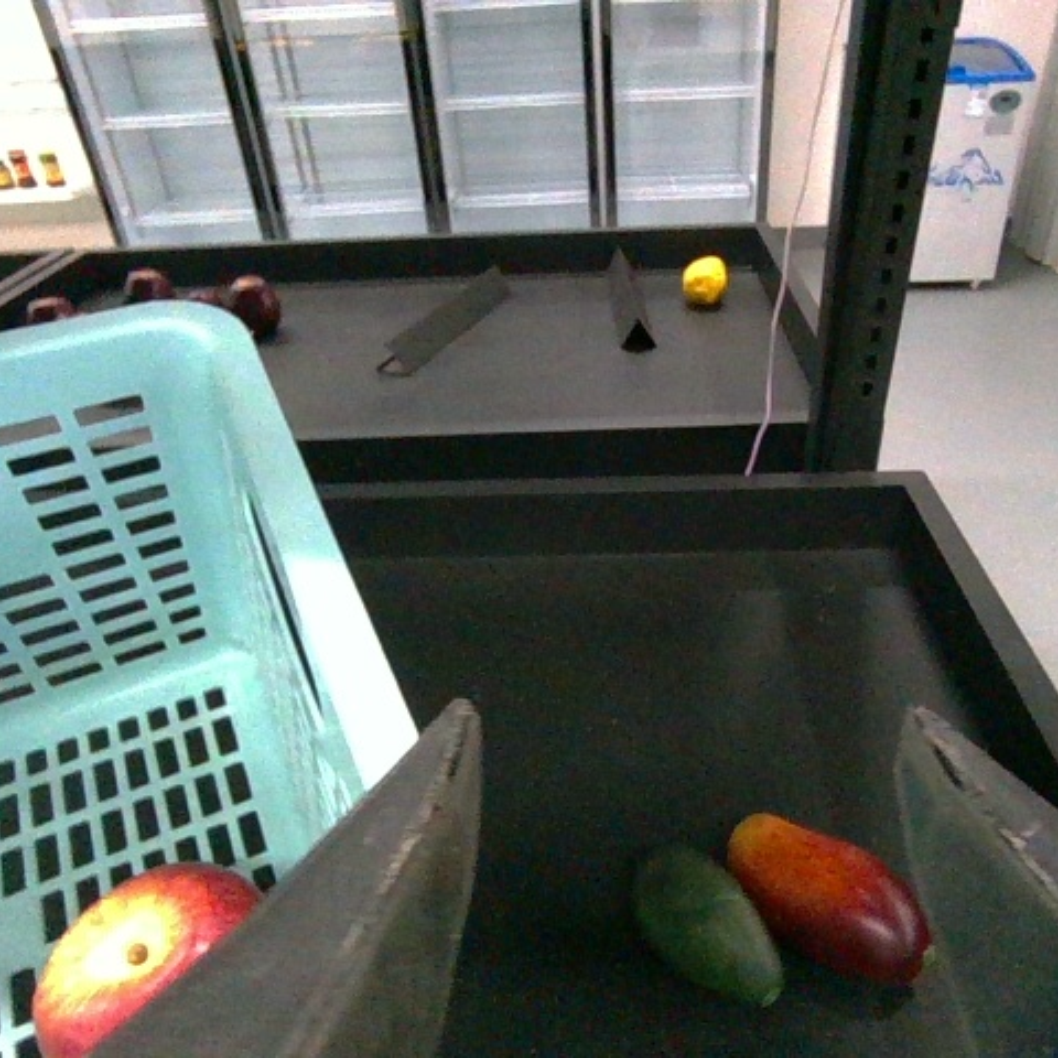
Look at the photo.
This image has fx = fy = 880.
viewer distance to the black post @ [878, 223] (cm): 68
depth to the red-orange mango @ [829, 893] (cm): 48
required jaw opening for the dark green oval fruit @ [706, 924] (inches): 2
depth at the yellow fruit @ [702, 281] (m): 1.19
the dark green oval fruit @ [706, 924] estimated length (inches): 4
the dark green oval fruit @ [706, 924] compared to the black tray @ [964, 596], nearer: dark green oval fruit
